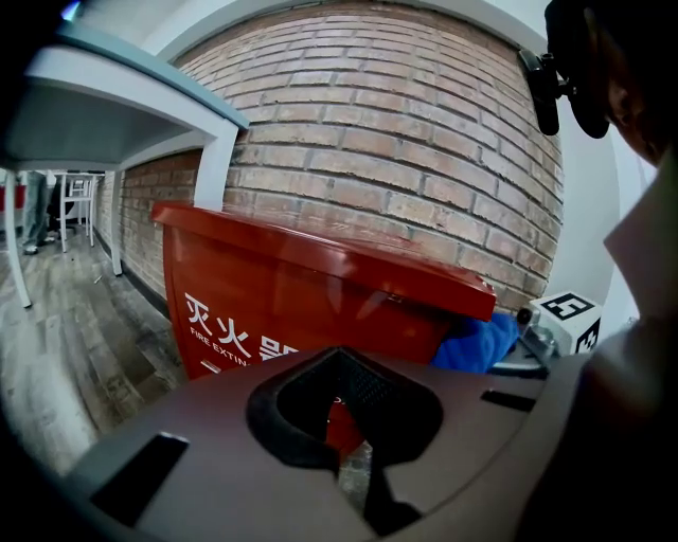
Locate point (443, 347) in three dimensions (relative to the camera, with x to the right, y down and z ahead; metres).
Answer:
(0.090, 0.068, 0.117)

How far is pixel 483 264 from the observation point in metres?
0.298

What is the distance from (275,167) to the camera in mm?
319

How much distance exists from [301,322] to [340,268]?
5.7cm

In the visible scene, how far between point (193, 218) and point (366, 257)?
154 millimetres

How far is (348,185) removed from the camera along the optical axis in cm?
30.8

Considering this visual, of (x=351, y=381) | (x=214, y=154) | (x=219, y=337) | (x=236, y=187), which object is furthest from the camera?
(x=236, y=187)

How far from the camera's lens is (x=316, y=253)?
99mm

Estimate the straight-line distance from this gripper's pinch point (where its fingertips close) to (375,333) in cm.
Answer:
2.0

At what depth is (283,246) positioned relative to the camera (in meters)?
0.102

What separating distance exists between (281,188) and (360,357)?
0.366 metres

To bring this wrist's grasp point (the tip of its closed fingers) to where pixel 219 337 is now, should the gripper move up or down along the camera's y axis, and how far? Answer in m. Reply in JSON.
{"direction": "down", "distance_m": 0.023}

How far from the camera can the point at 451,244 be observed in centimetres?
30.2

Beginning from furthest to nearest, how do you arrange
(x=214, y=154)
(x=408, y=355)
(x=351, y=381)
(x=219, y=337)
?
1. (x=214, y=154)
2. (x=219, y=337)
3. (x=408, y=355)
4. (x=351, y=381)

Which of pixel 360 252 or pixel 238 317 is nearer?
pixel 360 252

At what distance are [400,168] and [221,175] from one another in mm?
408

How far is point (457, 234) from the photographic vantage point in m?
0.295

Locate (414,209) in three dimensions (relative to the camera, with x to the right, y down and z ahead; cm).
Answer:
(15.3, -12.4, 29.9)

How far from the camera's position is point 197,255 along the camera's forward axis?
12.6cm

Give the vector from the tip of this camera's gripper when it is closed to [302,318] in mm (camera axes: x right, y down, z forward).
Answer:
(-37, -16, 10)

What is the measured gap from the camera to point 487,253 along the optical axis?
29.2cm

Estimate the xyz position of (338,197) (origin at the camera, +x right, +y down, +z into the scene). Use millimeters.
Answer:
(-3, -151, 317)

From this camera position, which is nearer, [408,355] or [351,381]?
[351,381]

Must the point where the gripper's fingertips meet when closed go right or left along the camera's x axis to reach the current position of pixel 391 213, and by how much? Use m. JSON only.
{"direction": "right", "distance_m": 0.097}

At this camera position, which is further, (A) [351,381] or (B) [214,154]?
(B) [214,154]

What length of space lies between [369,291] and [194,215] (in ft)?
0.536

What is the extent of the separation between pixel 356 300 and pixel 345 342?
39mm
